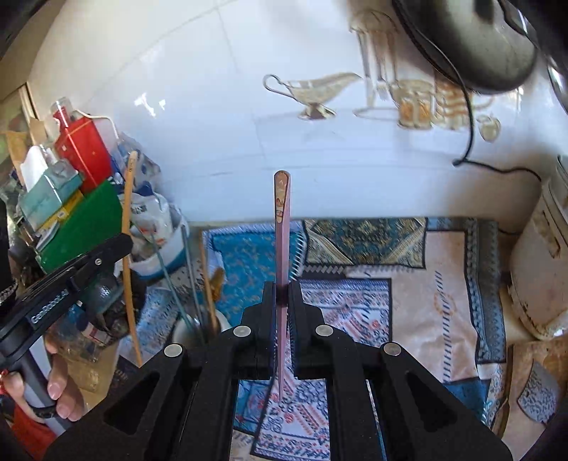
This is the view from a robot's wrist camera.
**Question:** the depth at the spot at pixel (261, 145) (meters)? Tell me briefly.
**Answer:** The distance between the lens and the spot at pixel (261, 145) is 0.343 m.

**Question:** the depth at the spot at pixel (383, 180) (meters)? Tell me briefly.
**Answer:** The distance between the lens and the spot at pixel (383, 180) is 0.326 m.

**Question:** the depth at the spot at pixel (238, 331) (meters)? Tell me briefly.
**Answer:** The distance between the lens and the spot at pixel (238, 331) is 0.077 m.

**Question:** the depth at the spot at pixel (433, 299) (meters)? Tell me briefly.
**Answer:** The distance between the lens and the spot at pixel (433, 299) is 0.298 m.

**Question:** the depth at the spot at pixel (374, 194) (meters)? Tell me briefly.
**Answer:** The distance between the lens and the spot at pixel (374, 194) is 0.351 m.

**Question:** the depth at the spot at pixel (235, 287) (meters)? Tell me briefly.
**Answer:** The distance between the lens and the spot at pixel (235, 287) is 0.427 m.

